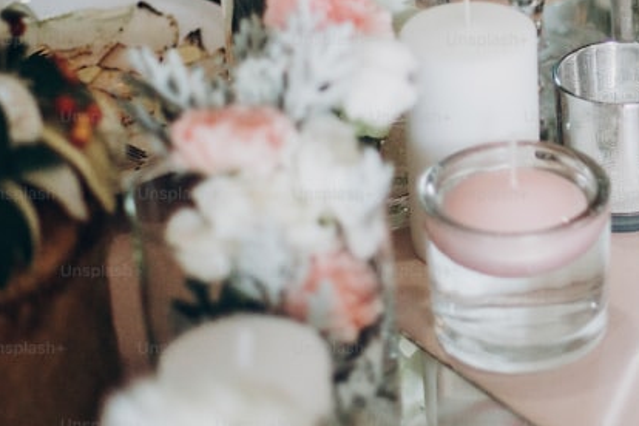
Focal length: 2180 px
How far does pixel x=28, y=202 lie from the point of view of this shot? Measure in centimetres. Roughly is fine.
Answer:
101
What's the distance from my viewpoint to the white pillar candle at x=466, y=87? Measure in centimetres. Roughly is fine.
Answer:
112
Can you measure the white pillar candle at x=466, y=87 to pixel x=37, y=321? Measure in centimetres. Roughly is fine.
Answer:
24
